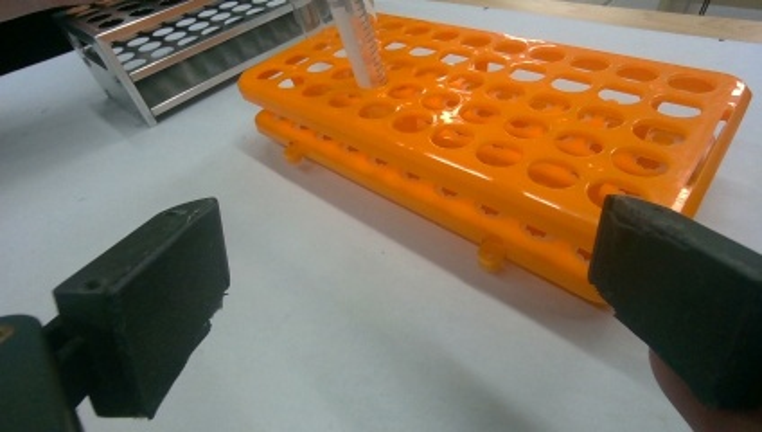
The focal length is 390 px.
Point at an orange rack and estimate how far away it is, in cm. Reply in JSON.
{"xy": [540, 126], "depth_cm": 17.0}
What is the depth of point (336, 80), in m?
0.235
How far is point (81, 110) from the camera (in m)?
0.355
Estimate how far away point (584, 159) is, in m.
0.149
